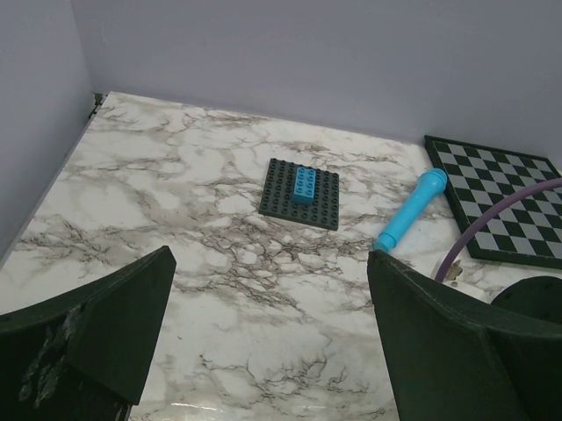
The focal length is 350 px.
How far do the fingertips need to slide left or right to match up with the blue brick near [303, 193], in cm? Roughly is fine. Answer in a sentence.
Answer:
The arm's lateral step to align the jaws with the blue brick near [303, 193] is 4 cm right.
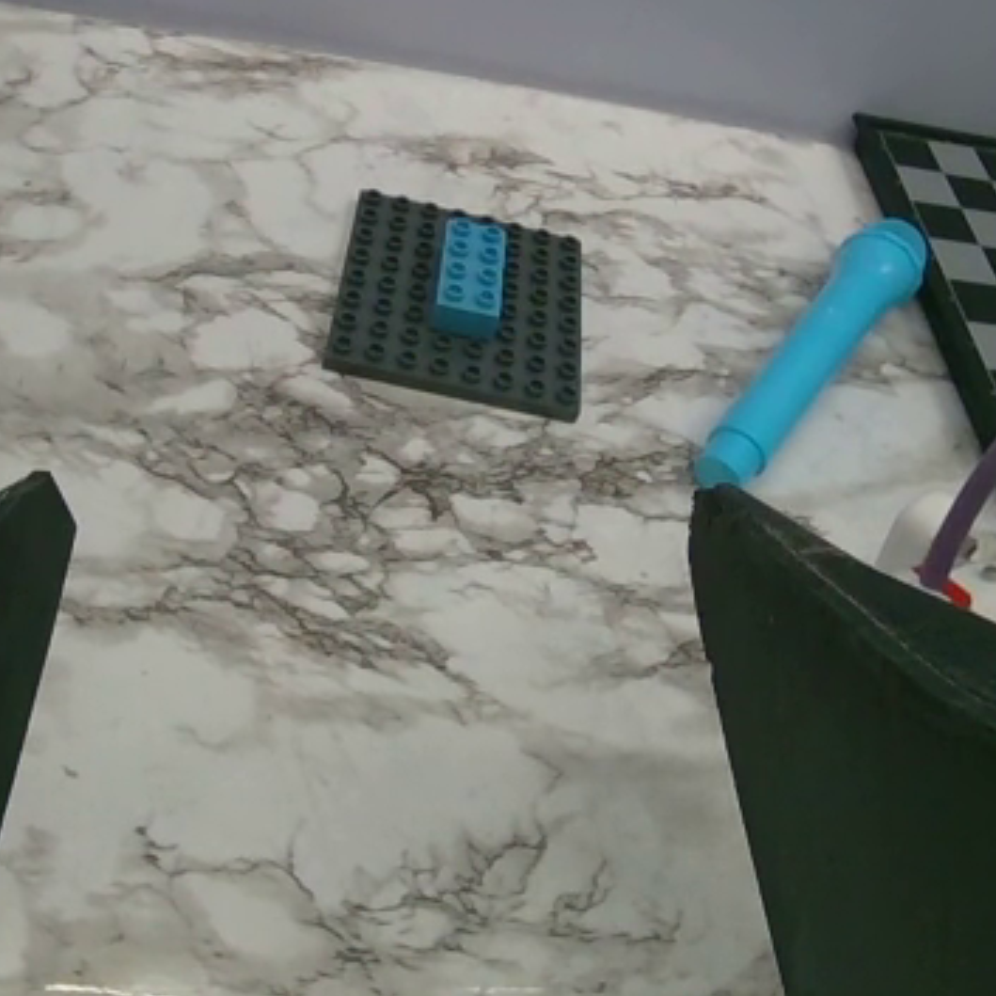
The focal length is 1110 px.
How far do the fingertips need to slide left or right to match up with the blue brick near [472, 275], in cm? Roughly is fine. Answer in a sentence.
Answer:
The arm's lateral step to align the jaws with the blue brick near [472, 275] is 3 cm right.
